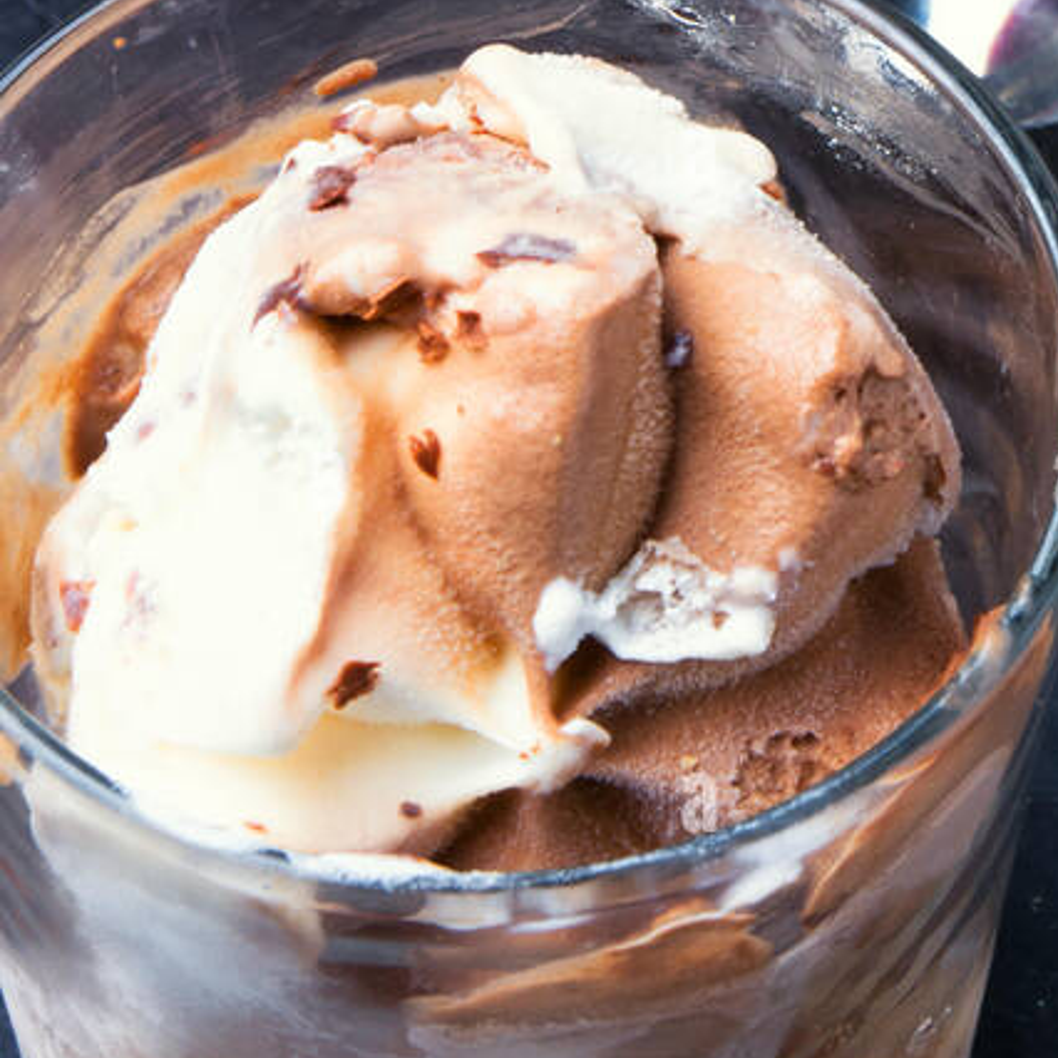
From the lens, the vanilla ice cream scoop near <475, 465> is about 39.4 centimetres away.
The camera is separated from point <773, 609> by 40.2 centimetres.
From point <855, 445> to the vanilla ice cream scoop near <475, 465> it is 2.7 centimetres.
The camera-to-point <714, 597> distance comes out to 40.1 centimetres.
